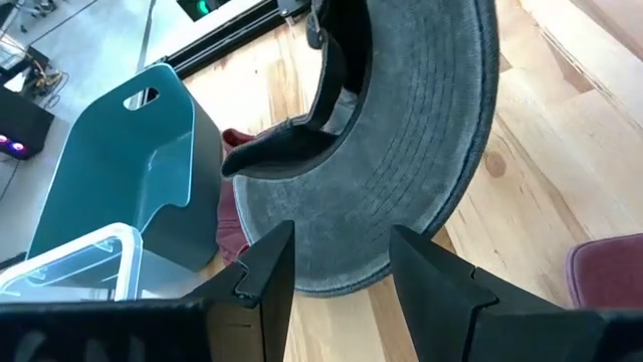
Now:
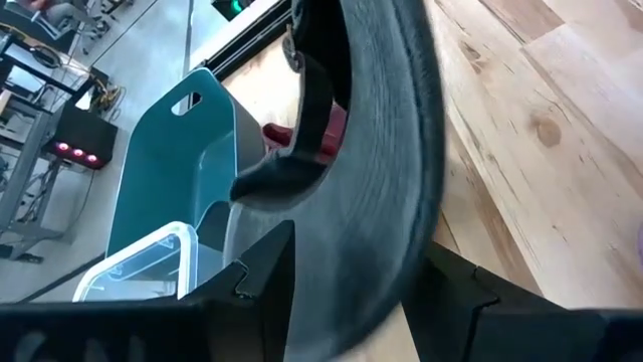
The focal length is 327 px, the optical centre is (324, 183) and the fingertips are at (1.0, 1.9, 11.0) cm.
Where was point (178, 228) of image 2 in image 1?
[120, 230]
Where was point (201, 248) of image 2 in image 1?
[145, 254]
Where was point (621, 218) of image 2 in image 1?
[552, 247]
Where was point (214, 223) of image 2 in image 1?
[161, 227]
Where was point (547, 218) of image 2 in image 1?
[489, 243]
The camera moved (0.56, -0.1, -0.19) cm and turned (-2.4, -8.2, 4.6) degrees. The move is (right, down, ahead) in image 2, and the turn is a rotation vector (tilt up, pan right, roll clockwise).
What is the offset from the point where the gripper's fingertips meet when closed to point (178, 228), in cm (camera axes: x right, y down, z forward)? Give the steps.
Same point in image 1: (120, 230)
Lens distortion: small
Corrected for the turn = (120, 230) rotated by (2.4, 8.2, -4.6) degrees = (184, 226)
Shift in x = 184 - 178 = 6 px, too small to triangulate
Depth by eye: about 28.1 cm
Right of the camera = (x - centre x) * depth / focal length = (178 - 324) * 28.1 / 327 = -12.5 cm
Down from the camera = (y - centre y) * depth / focal length = (228 - 183) * 28.1 / 327 = 3.9 cm
Offset = (right, down, depth) - fingertips = (-12.5, 3.9, 28.1) - (1.0, 1.9, 11.0) = (-13.5, 2.0, 17.1) cm
Would closing now pinch that exact spot? no
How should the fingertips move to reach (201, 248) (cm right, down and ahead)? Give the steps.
Same point in image 1: (145, 254)
Lens distortion: small
Corrected for the turn = (145, 254) rotated by (2.4, 8.2, -4.6) degrees = (208, 247)
Shift in x = 208 - 201 = 7 px, too small to triangulate
Depth by eye: about 28.5 cm
Right of the camera = (x - centre x) * depth / focal length = (201 - 324) * 28.5 / 327 = -10.7 cm
Down from the camera = (y - centre y) * depth / focal length = (248 - 183) * 28.5 / 327 = 5.7 cm
Offset = (right, down, depth) - fingertips = (-10.7, 5.7, 28.5) - (1.0, 1.9, 11.0) = (-11.7, 3.8, 17.5) cm
Would closing now pinch that exact spot? no
